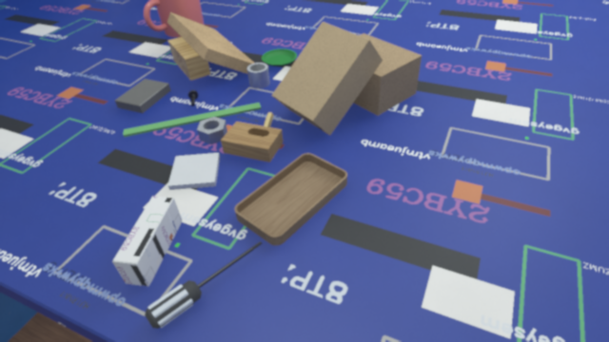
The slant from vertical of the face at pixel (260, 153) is 1 degree.
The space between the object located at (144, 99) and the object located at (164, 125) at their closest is 3.6 centimetres.
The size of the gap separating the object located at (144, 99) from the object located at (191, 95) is 4.1 centimetres.
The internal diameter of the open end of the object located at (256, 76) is 2.3 centimetres.
